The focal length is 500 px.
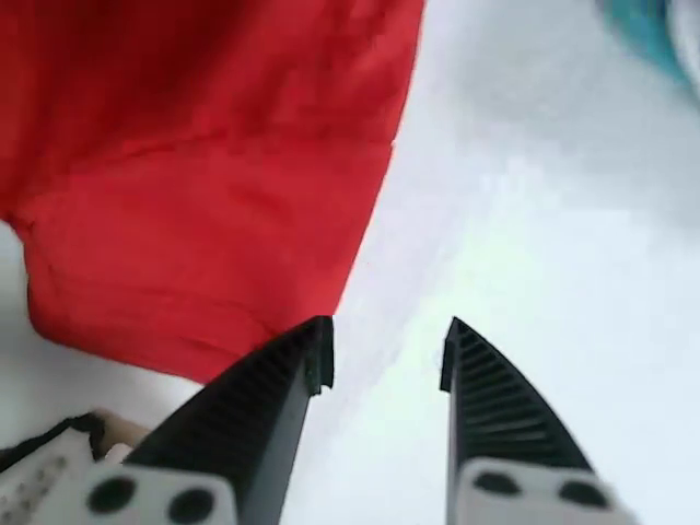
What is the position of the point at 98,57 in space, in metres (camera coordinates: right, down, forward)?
(-0.089, -0.072, 0.182)

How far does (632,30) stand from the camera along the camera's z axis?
0.195 metres

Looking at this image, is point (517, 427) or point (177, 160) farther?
point (177, 160)

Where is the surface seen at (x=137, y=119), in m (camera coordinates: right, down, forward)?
(-0.078, -0.051, 0.189)

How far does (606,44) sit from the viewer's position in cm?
20.2

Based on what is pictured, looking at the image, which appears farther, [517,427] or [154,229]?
[154,229]

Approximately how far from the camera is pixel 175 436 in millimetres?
89

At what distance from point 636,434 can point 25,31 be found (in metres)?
0.331

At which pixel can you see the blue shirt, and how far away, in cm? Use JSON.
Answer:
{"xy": [657, 33], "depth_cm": 19.1}

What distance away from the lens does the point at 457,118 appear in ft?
0.675

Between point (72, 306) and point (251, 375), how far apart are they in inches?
5.56

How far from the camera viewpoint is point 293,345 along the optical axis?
12.0cm

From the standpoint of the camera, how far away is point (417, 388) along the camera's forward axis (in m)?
0.243

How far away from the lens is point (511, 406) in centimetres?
9.5

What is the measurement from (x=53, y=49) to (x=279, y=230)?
10.5 cm

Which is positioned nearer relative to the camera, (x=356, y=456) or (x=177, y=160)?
(x=177, y=160)

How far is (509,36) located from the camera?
197 millimetres

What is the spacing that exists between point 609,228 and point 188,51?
194 millimetres
